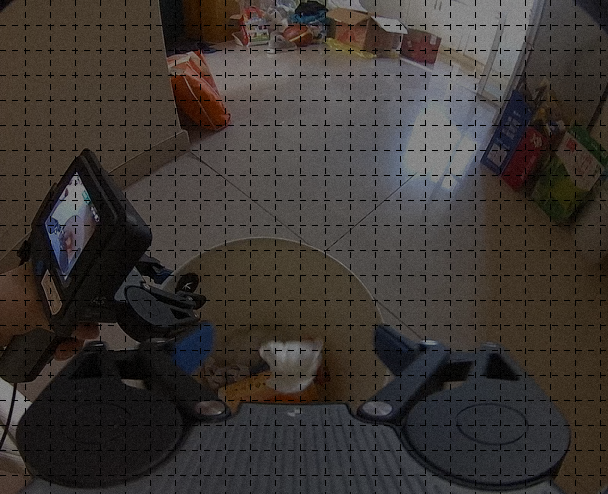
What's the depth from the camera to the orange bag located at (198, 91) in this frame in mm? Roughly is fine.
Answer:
The estimated depth of the orange bag located at (198, 91) from the camera is 720 millimetres.
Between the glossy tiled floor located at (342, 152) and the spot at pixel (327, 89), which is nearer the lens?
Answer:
Comparing the spot at pixel (327, 89) and the glossy tiled floor located at (342, 152), the smaller distance from the camera belongs to the glossy tiled floor located at (342, 152).
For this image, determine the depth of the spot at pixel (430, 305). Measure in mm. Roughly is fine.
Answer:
From the lens, the spot at pixel (430, 305) is about 554 millimetres away.
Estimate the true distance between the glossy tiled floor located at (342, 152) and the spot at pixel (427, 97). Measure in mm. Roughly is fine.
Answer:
Between the glossy tiled floor located at (342, 152) and the spot at pixel (427, 97), the distance is 882 millimetres.
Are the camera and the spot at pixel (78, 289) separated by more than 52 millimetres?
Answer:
Yes
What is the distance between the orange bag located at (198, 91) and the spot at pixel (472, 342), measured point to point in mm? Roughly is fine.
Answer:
The orange bag located at (198, 91) and the spot at pixel (472, 342) are 994 millimetres apart.
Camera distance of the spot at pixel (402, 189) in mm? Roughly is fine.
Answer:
The image puts the spot at pixel (402, 189) at a depth of 755 millimetres.
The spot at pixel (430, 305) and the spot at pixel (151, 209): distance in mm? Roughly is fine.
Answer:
Measured in 3D, the distance from the spot at pixel (430, 305) to the spot at pixel (151, 209) is 719 millimetres.
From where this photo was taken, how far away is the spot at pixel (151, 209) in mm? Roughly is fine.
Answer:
The spot at pixel (151, 209) appears at a camera distance of 670 millimetres.
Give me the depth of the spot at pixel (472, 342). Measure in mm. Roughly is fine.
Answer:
Relative to the camera, the spot at pixel (472, 342) sits at a depth of 506 millimetres.
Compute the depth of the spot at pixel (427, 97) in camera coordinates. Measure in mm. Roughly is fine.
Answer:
In this image, the depth of the spot at pixel (427, 97) is roughly 1225 millimetres.
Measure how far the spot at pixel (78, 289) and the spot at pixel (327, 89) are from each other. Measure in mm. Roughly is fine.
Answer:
The real-world distance between the spot at pixel (78, 289) and the spot at pixel (327, 89) is approximately 1310 millimetres.
